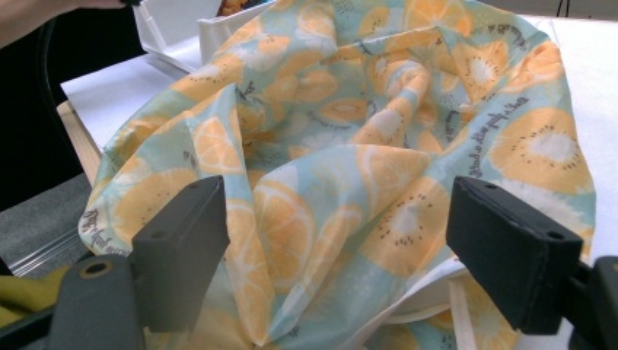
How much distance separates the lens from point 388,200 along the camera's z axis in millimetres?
140

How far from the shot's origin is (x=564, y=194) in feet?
0.37

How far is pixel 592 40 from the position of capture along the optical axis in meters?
0.33

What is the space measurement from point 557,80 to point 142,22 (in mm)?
549

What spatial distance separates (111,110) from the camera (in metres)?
0.39

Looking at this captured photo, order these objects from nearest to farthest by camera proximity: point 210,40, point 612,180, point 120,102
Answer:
point 612,180 → point 210,40 → point 120,102

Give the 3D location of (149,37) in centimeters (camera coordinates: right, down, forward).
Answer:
(-25.4, -22.0, 50.3)

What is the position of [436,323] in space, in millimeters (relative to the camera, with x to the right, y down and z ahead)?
(53, 62, 131)

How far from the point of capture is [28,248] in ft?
4.08

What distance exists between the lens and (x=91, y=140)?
350 mm

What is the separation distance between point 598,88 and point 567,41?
104 millimetres

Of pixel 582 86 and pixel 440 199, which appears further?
pixel 582 86

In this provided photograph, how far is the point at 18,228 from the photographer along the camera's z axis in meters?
1.32

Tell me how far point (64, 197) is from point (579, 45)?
174.6 cm

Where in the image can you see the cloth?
(365, 131)

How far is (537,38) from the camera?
0.15 metres

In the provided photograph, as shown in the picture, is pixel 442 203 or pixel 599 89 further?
pixel 599 89

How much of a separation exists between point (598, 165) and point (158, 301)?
26.1 cm
